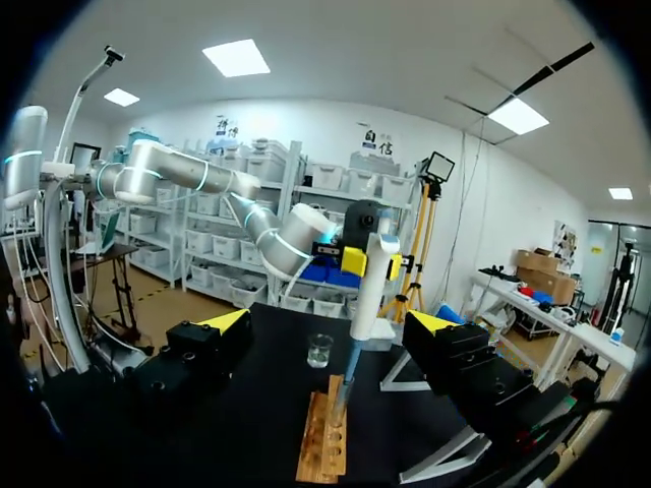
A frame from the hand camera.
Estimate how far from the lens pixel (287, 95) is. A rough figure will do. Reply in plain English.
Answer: Along the camera's viewing axis, pixel (287, 95) is 230 centimeters out.
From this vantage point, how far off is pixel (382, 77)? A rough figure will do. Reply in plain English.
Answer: From where the picture was taken, pixel (382, 77) is about 167 centimeters away.
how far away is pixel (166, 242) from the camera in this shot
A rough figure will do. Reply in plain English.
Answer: Pixel (166, 242) appears at a camera distance of 211 centimeters.
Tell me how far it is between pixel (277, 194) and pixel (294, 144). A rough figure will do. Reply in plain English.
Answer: From pixel (277, 194) to pixel (294, 144) it is 68 centimeters.
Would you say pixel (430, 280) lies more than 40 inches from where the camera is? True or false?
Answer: true
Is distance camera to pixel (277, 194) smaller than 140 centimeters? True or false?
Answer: false
